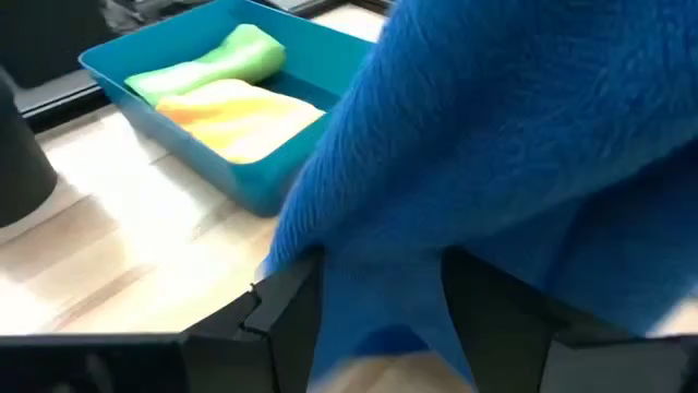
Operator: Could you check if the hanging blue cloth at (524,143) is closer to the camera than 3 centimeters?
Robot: No.
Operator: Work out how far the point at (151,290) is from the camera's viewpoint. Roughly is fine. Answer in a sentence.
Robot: That's 24 centimeters.
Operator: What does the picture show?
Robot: A gripper holds a blue cloth above a light wood surface, near a teal bin with a green cloth and a yellow-orange cloth inside.
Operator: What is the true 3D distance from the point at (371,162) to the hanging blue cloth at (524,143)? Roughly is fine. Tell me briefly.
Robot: Straight line: 3 centimeters.
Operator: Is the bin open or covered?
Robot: Open at the top
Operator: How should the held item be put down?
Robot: Lower it gently, then release
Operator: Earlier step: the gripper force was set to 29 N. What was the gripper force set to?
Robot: The gripper force was set to 29 N.
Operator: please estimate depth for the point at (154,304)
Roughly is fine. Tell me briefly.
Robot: Estimated at 24 centimeters.
